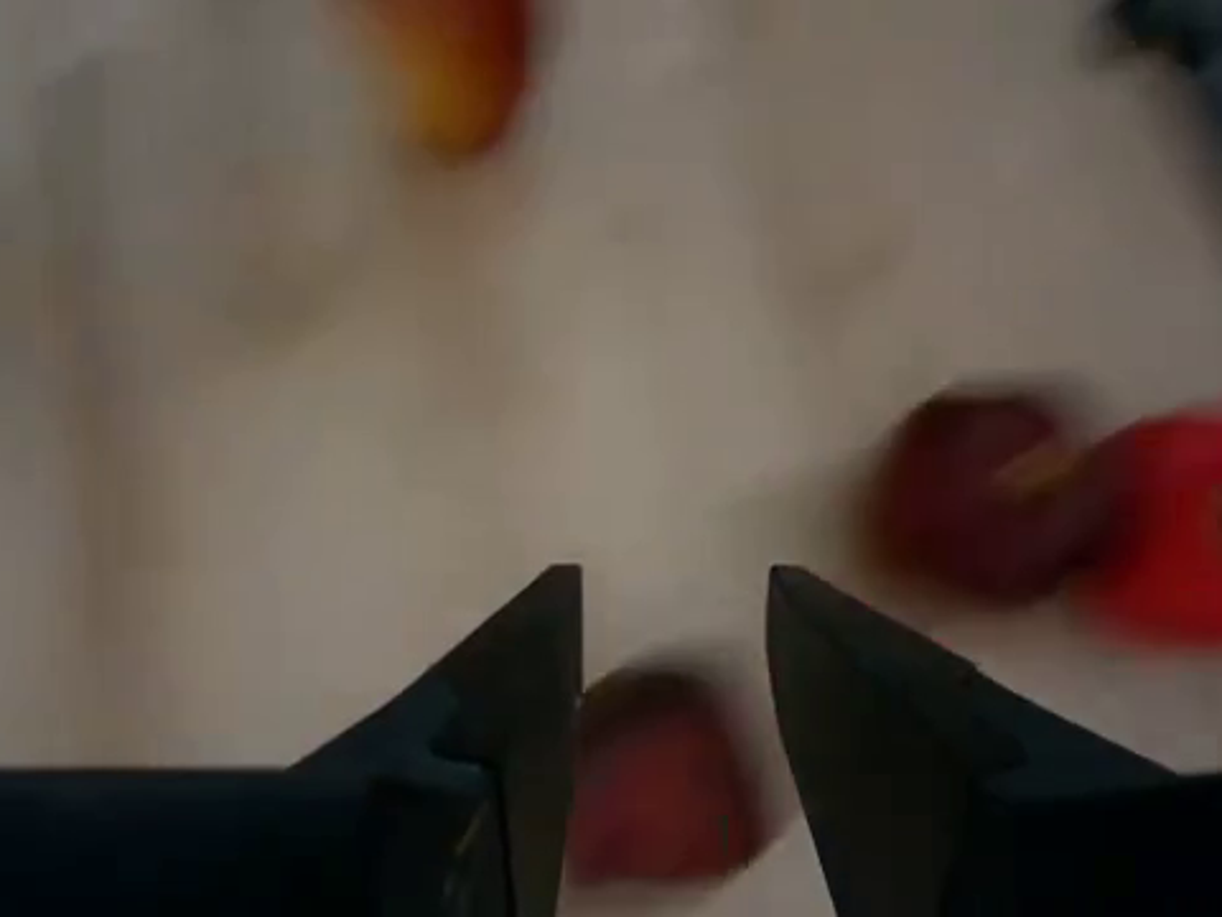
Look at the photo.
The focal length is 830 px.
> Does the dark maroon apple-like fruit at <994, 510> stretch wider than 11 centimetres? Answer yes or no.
no
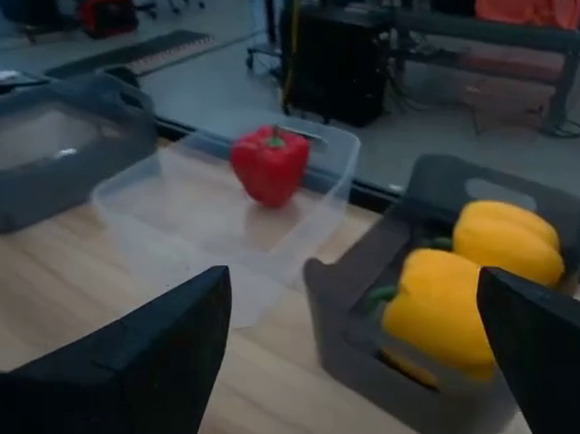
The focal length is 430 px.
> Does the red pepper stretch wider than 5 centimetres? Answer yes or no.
yes
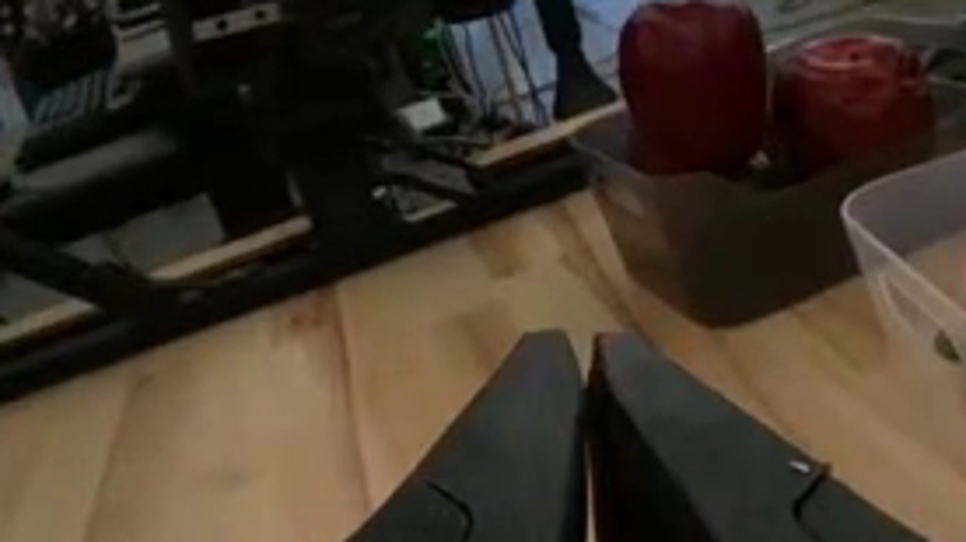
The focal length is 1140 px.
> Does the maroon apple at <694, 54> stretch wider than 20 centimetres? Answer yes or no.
no
